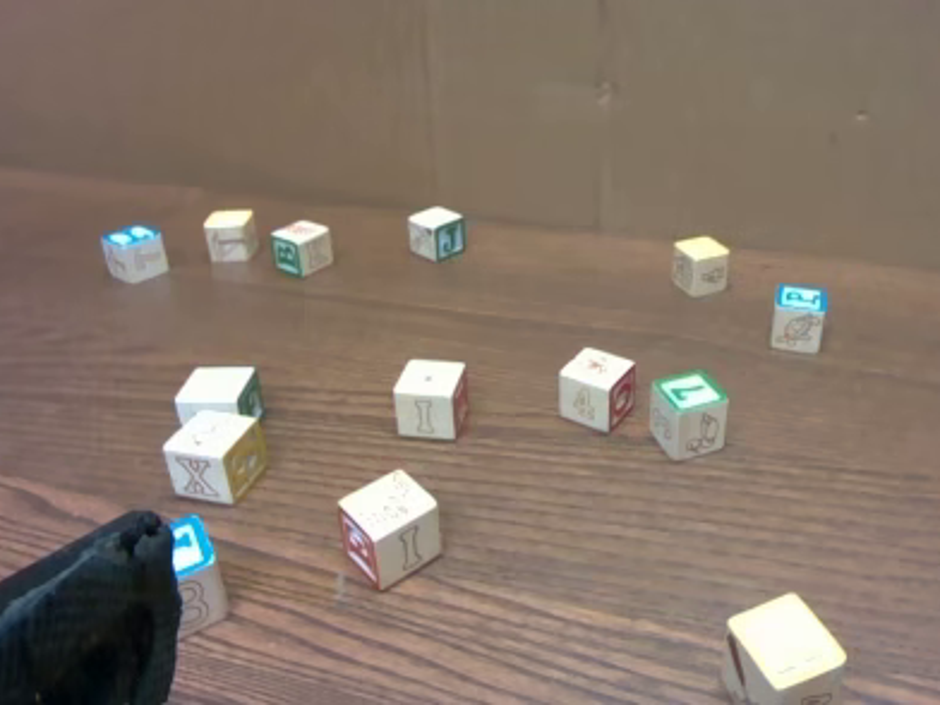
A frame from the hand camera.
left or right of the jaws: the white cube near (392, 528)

Left, as far as I can tell.

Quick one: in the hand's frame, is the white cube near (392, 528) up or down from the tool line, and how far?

The TCP, moving up or down in the tool frame to center on the white cube near (392, 528), needs to go 14.9 centimetres down.

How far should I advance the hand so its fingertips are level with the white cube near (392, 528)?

Still 16.4 centimetres.

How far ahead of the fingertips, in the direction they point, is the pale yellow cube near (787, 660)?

About 10.5 centimetres, forward only.

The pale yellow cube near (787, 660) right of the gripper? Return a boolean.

True

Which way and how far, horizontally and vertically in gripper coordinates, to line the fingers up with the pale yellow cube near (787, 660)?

Go 6.5 centimetres to the right and 15.0 centimetres down.

